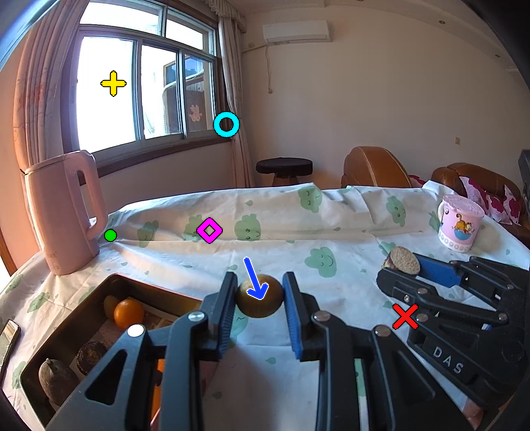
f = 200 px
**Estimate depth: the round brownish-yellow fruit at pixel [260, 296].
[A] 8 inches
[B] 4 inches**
B

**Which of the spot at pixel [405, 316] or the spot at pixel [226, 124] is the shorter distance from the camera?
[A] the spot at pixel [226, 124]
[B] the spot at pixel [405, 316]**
B

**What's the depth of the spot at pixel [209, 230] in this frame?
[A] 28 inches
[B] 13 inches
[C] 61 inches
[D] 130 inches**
B

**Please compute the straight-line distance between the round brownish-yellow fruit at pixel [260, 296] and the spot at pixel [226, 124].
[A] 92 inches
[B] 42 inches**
A

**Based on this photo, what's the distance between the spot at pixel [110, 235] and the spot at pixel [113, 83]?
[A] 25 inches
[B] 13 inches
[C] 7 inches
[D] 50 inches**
D

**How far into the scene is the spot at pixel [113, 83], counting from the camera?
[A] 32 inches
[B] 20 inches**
A

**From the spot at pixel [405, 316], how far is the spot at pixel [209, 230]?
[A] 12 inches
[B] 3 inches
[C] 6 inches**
A

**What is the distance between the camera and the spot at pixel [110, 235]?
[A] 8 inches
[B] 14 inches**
B

